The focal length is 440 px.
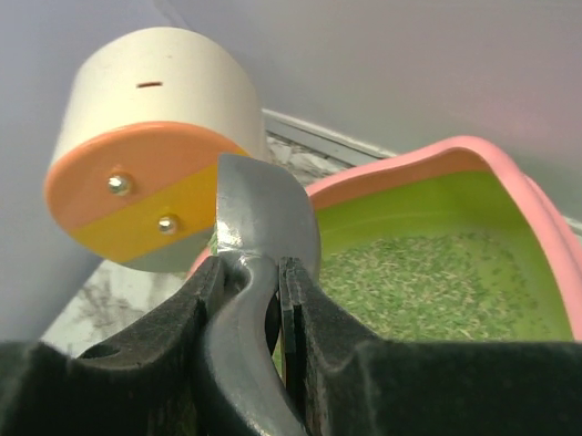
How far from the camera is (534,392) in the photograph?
0.109 ft

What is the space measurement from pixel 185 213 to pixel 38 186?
0.983 feet

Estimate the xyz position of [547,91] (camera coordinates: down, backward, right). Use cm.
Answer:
(-8.9, -31.1, 18.0)

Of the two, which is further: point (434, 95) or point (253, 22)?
point (253, 22)

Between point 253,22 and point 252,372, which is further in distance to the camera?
point 253,22

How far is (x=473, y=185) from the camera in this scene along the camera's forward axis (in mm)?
402

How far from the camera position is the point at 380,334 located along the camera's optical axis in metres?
0.43

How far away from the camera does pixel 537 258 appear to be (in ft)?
1.26

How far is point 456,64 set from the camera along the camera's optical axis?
34.6 centimetres

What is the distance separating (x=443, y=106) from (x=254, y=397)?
15.11 inches

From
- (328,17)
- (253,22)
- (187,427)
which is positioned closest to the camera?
(187,427)

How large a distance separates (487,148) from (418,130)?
6.14 inches

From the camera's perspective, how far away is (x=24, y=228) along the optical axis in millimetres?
622

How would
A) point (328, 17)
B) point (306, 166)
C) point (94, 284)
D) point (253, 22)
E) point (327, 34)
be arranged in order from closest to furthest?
point (328, 17) < point (327, 34) < point (253, 22) < point (306, 166) < point (94, 284)

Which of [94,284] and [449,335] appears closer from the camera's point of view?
[449,335]

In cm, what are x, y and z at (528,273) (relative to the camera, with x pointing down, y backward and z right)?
(5.0, -40.0, 21.3)

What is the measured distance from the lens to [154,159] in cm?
39.5

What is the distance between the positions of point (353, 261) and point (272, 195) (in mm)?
326

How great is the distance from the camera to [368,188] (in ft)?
1.36

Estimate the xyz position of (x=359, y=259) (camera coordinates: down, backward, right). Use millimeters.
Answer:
(45, -478, 74)

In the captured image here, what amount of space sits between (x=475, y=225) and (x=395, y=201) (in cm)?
8.3

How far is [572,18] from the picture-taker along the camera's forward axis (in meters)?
0.25

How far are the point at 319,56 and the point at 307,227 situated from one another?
0.35m
